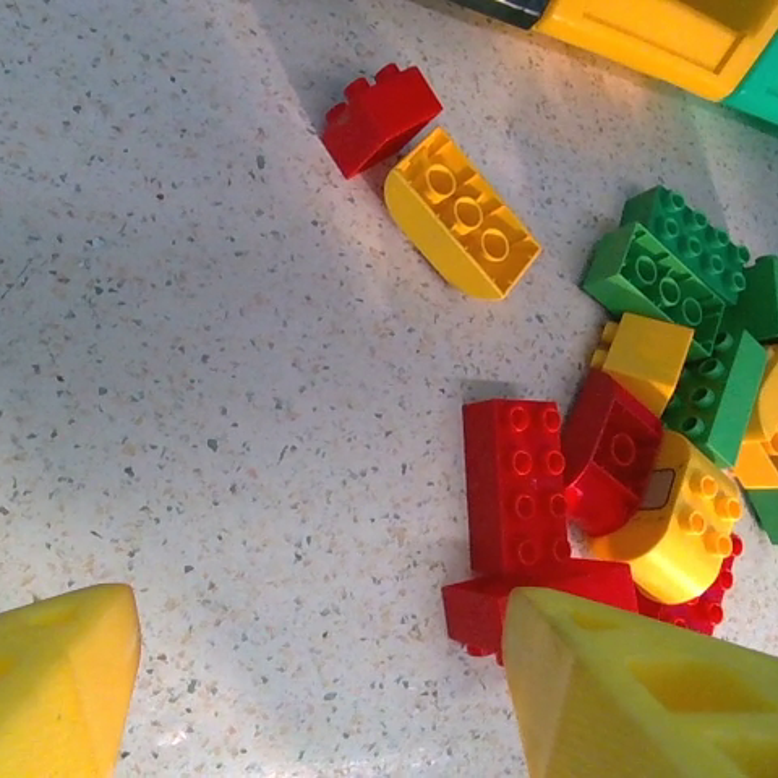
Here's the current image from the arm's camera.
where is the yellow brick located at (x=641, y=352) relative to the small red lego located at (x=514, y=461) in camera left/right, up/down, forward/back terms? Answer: right by 68 mm, then up by 42 mm, then forward by 41 mm
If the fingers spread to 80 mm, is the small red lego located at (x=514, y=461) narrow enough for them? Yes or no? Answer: yes
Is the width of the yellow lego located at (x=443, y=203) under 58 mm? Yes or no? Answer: yes
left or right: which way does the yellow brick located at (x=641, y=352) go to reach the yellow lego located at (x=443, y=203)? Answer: left
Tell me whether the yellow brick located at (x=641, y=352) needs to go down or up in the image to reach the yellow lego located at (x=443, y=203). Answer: up
